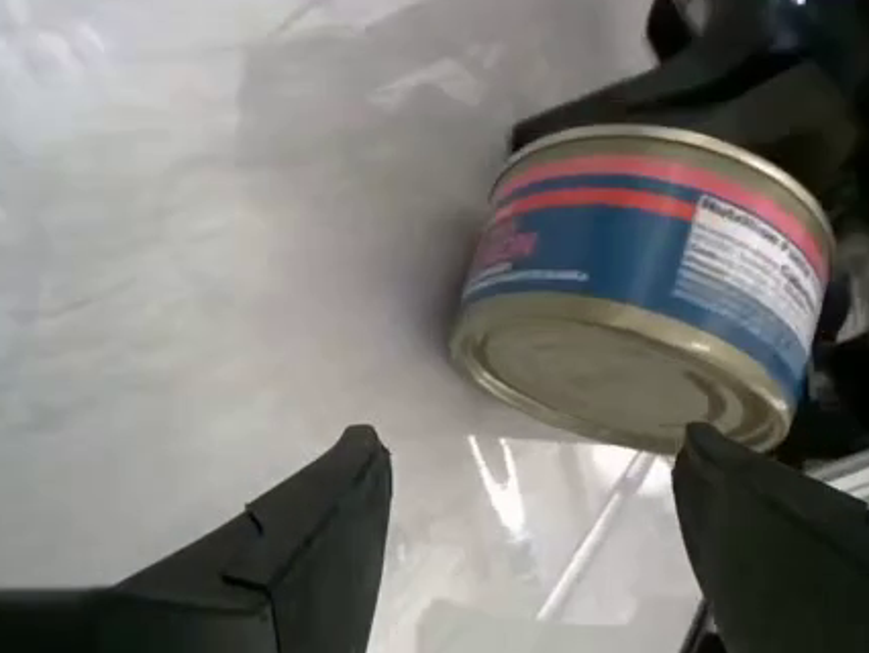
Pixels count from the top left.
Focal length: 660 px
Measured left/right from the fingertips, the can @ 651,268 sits 26 mm to the right.
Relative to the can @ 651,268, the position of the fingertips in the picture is lower.
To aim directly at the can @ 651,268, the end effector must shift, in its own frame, up.
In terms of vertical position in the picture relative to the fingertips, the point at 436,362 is further up.
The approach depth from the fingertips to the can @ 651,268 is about 31 mm.
